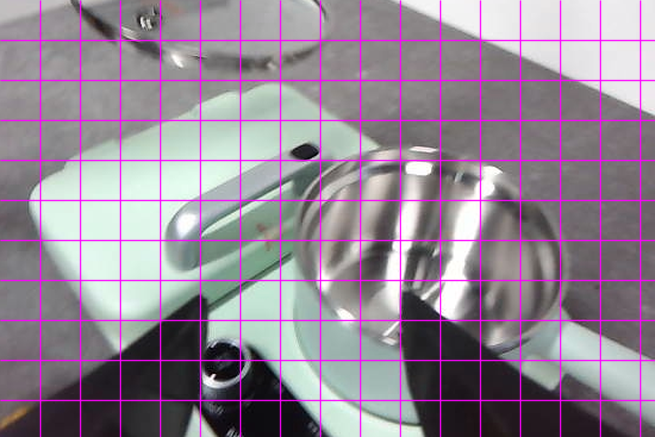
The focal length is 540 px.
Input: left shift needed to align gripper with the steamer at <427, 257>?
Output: No
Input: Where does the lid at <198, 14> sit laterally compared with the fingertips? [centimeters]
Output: 5.7 centimetres to the left
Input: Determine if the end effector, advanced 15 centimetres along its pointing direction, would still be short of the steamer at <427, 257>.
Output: Yes
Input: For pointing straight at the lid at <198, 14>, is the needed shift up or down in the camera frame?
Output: Up
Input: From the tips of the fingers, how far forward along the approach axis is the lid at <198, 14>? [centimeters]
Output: Around 20.2 centimetres
